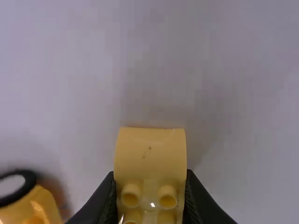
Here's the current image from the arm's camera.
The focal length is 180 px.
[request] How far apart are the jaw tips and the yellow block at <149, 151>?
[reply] About 0.9 inches.
